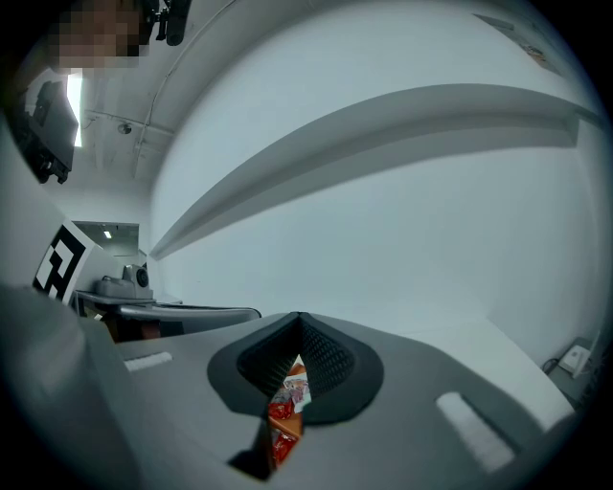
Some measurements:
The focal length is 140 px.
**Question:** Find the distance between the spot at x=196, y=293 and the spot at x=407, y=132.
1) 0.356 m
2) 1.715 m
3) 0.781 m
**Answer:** 2)

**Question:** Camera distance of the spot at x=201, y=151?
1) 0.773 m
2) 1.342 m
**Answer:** 1)

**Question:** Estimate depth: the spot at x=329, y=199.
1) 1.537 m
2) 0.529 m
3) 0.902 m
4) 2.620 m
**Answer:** 2)

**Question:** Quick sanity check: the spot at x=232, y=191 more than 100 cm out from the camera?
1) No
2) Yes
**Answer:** 1)

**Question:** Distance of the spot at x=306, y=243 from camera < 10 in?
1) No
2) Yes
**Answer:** 1)

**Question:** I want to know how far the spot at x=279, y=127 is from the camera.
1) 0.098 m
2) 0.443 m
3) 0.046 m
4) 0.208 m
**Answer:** 2)

